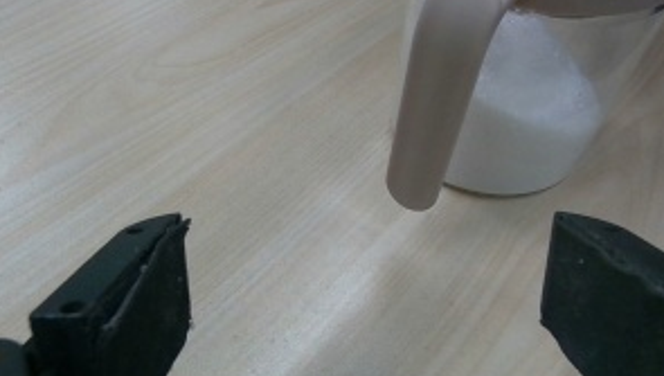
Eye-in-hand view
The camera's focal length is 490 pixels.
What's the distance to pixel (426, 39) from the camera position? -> It's about 11.7 centimeters away.
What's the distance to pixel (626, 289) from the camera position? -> It's about 7.5 centimeters away.
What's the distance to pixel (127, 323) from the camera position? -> It's about 6.9 centimeters away.
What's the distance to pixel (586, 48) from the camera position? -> It's about 14.0 centimeters away.
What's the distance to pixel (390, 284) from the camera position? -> It's about 16.3 centimeters away.
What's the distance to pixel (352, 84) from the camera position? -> It's about 23.1 centimeters away.
